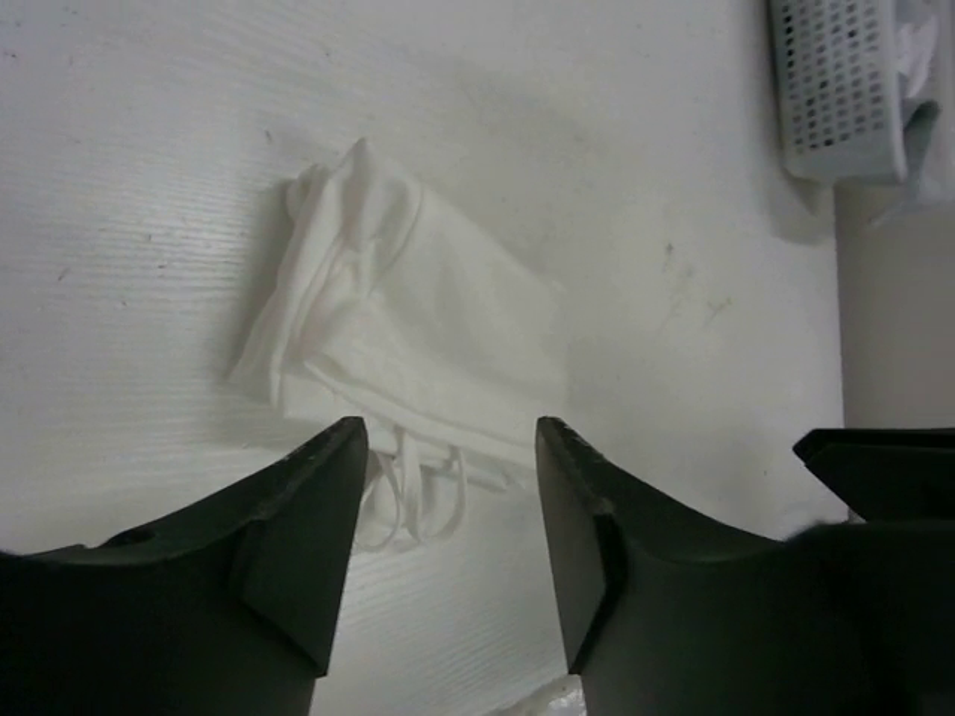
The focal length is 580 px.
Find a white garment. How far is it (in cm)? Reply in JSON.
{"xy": [403, 321], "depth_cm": 23.9}
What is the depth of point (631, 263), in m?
0.397
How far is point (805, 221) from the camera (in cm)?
61.0
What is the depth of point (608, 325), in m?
0.377
